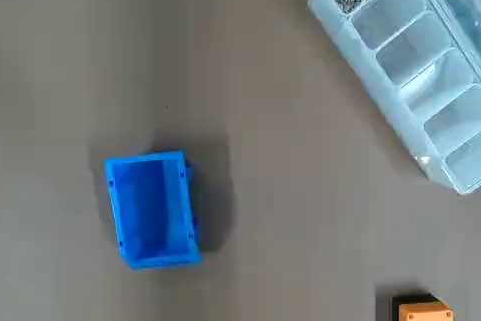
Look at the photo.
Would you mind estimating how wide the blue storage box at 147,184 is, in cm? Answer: roughly 11.1 cm
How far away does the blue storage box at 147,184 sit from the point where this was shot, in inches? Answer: roughly 24.3 in
